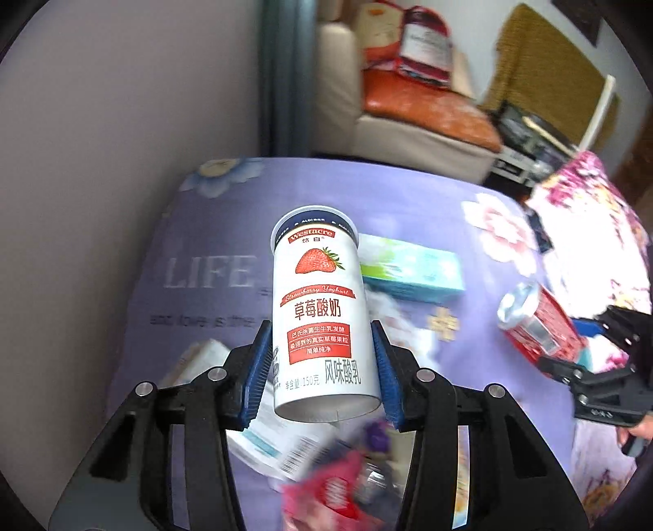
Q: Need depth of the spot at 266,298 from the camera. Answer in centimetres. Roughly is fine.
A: It's about 25 centimetres away.
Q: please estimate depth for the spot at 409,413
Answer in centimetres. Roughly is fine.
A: The spot at 409,413 sits about 6 centimetres away.
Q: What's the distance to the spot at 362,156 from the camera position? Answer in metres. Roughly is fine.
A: The depth is 0.93 metres.
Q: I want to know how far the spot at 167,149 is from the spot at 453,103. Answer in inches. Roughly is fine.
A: It's about 43 inches.
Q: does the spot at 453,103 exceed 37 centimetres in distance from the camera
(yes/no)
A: Yes.
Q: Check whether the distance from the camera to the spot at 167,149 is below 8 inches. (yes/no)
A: No.
